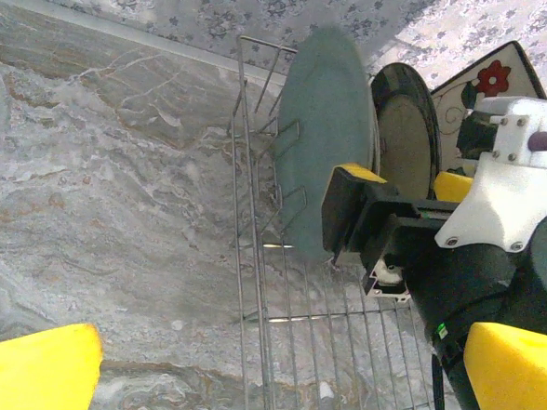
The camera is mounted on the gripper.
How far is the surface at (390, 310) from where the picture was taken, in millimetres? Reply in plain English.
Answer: In this image, the depth of the surface at (390, 310) is roughly 480 millimetres.
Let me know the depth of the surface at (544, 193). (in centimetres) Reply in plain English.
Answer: The surface at (544, 193) appears at a camera distance of 17.4 centimetres.
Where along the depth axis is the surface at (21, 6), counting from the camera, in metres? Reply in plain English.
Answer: The depth of the surface at (21, 6) is 0.413 metres.
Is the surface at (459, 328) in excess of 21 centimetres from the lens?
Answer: no
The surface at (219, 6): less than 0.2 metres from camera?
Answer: no
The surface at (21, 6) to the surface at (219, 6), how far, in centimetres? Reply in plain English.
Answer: distance from the surface at (21, 6) to the surface at (219, 6) is roughly 22.2 centimetres
